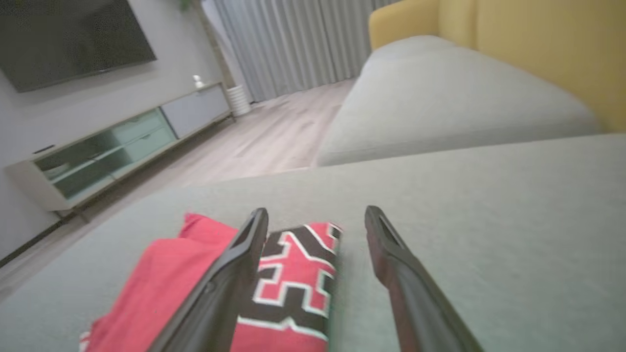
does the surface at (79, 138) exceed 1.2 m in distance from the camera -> yep
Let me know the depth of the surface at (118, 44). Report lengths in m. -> About 1.987 m.
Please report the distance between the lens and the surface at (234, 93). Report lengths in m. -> Roughly 3.085 m from the viewpoint.
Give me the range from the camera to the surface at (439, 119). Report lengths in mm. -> The depth is 492 mm.
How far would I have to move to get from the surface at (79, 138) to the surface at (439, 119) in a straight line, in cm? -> About 217.2 cm.
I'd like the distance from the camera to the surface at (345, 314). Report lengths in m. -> Depth: 0.171 m.
